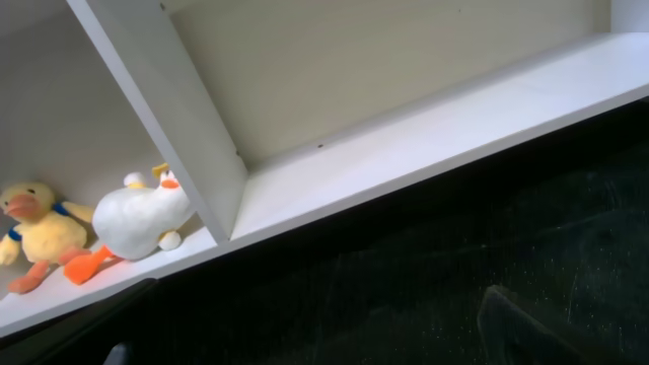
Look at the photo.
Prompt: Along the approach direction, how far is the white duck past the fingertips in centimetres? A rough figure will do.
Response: 21 cm

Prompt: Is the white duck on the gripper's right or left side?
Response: left

